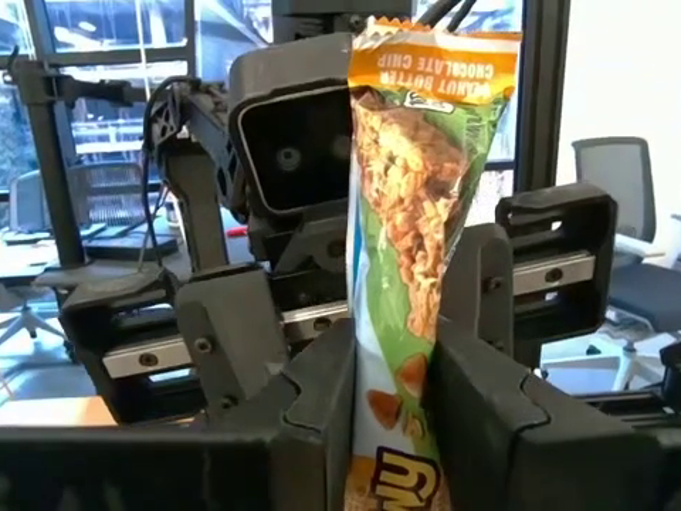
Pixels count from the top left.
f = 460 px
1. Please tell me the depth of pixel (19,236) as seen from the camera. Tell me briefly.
That's 2.08 m.
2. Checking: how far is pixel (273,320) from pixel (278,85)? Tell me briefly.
About 0.08 m apart.
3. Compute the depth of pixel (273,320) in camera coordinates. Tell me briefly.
0.16 m from the camera.
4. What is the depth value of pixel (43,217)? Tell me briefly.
Pixel (43,217) sits about 2.50 m away.
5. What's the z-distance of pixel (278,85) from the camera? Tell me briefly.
The depth is 0.14 m.
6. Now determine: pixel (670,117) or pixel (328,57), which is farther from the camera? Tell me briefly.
It's pixel (670,117).
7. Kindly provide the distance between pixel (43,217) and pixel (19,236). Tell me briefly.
About 0.46 m, straight-line.
